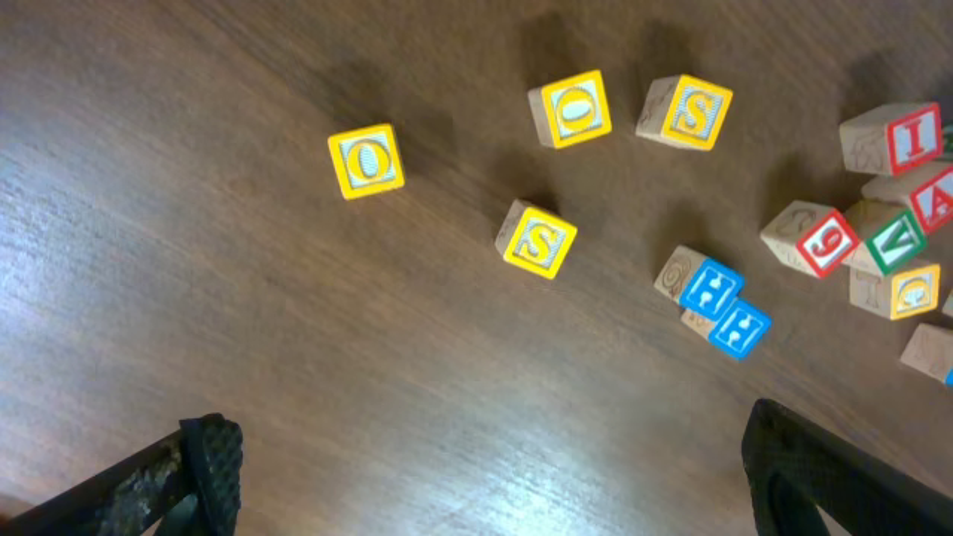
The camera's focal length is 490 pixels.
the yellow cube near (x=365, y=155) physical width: 3.0 centimeters
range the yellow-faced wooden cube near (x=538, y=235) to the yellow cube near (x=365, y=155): 9.5 centimeters
